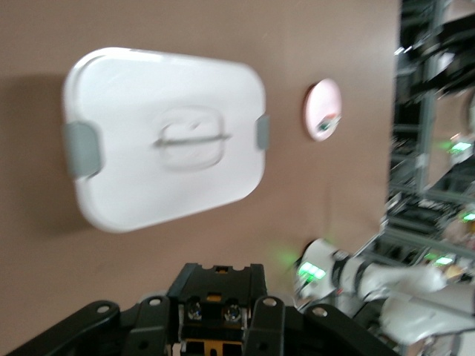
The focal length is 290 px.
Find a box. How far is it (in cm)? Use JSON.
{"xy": [164, 133], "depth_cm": 41.1}
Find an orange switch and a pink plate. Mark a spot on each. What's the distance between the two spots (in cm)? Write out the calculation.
Orange switch: at (216, 298), depth ~ 12.0 cm
Pink plate: at (322, 110), depth ~ 91.7 cm
Offset in the image plane ~ 38.9 cm
Depth offset = 91.7 - 12.0 = 79.7 cm
Total distance = sqrt(offset in the image plane**2 + depth offset**2) = sqrt(38.9**2 + 79.7**2) = 88.7 cm
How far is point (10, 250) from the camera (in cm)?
43.6
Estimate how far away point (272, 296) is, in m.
0.120
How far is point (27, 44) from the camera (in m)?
0.408
